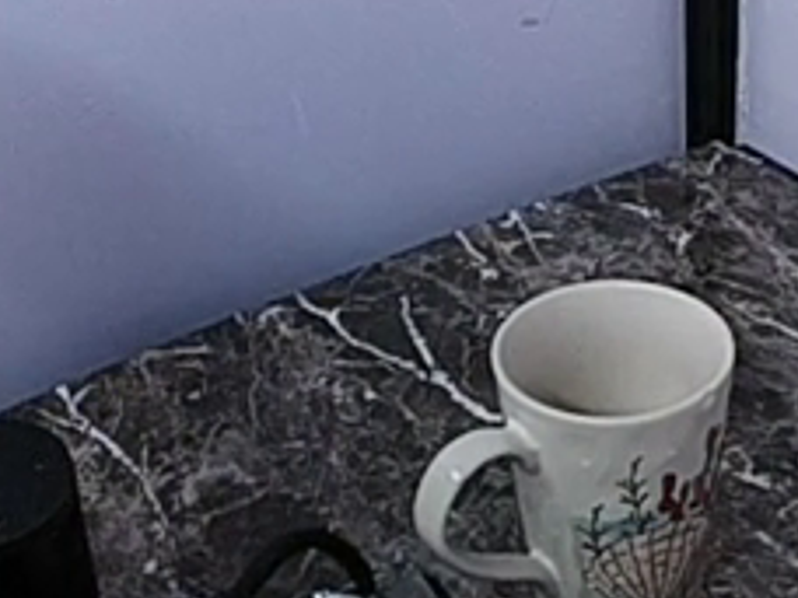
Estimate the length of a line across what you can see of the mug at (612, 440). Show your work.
True span ≈ 13.4 cm
Endpoints: (535, 591), (687, 295)
Apparent span = √((687 − 535)² + (591 − 295)²) = 333 px
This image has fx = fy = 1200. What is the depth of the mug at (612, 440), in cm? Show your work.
Depth = focal length × true span / apparent span = 1200 × 13.4 / 333 = 48.3 cm
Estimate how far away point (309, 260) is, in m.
0.807
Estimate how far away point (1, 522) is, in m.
0.319
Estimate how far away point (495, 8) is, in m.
0.778
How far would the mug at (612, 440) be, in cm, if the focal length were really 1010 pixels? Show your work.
Depth = focal length × true span / apparent span = 1010 × 13.4 / 333 = 40.6 cm
